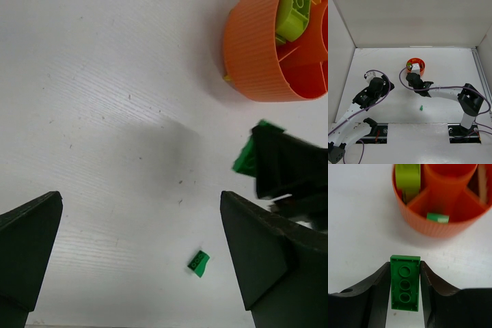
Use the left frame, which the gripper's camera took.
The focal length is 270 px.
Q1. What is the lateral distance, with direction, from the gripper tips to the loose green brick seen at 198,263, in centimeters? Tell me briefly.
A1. For the loose green brick seen at 198,263: 7.6 centimeters right.

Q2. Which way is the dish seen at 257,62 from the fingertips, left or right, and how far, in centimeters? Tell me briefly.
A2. Roughly 13.2 centimeters right for the dish seen at 257,62.

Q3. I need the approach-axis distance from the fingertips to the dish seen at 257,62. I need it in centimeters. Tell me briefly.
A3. 20.9 centimeters.

